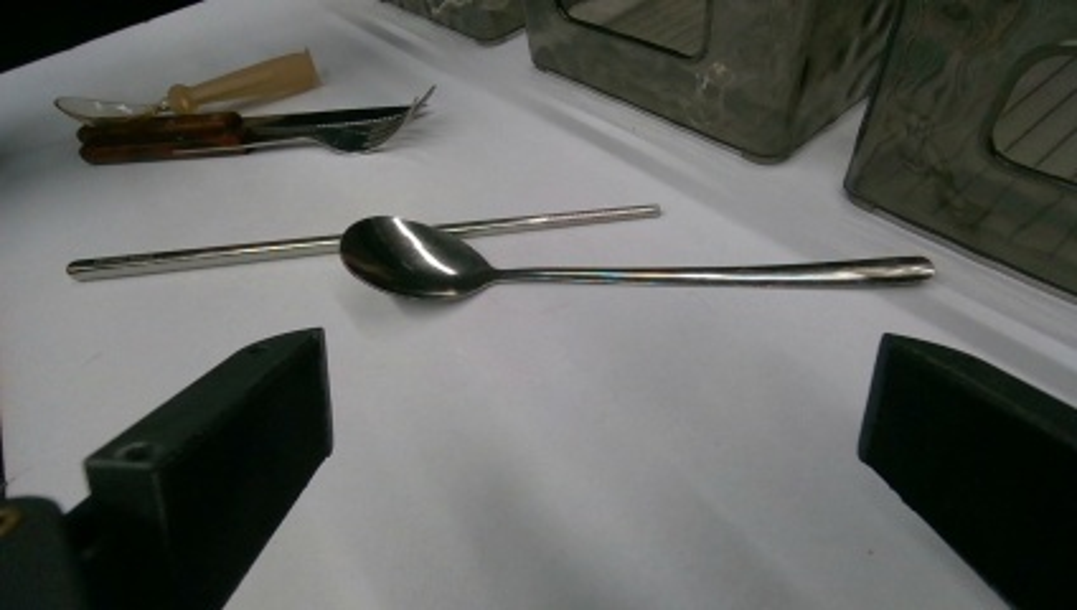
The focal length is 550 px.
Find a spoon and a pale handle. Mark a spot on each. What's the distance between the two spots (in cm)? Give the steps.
Spoon: at (405, 257), depth ≈ 18.3 cm
Pale handle: at (283, 77), depth ≈ 30.9 cm
Gap in the image plane ≈ 15.0 cm
Depth gap = 30.9 − 18.3 = 12.6 cm
Straight-line distance = √(gap in the image plane² + depth gap²) = √(15.0² + 12.6²) = 19.6 cm
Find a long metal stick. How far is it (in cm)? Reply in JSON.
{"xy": [125, 265], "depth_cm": 22.7}
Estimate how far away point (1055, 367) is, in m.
0.135
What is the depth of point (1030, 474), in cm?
6.2
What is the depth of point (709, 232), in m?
0.186
